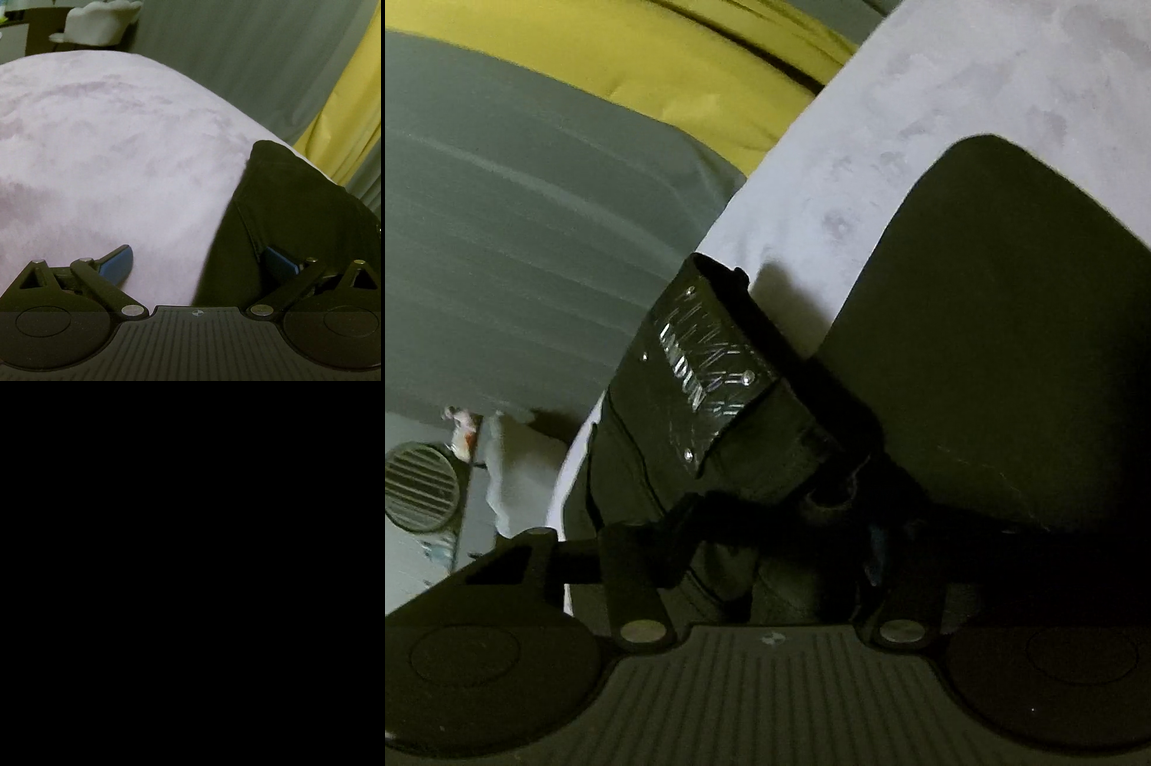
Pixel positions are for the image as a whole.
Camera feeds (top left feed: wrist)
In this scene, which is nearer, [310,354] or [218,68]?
[310,354]

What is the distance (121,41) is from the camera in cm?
135.7

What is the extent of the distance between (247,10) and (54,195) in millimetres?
1226

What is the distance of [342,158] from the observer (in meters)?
0.866

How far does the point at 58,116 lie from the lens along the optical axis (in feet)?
0.805

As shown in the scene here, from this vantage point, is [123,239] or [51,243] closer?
[51,243]

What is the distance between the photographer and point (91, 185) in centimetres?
19.4

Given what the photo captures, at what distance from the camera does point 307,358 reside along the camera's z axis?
0.119ft

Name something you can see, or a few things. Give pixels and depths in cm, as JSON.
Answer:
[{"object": "white chair", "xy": [99, 23], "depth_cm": 95.2}, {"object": "yellow curtain", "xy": [372, 87], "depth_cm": 65.5}, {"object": "pale lilac bed cover", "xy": [93, 140], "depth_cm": 23.8}]

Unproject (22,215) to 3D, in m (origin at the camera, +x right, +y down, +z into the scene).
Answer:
(-0.139, 0.020, 0.142)

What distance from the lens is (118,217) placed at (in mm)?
183

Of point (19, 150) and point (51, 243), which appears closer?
point (51, 243)

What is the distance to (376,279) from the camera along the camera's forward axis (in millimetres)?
64

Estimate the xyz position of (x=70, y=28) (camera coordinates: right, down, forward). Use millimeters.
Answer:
(-746, -980, 913)

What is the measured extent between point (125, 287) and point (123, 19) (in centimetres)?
149.0

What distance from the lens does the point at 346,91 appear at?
29.20 inches

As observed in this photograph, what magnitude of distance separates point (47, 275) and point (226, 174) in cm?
24.4

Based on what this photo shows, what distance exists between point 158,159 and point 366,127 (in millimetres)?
1032
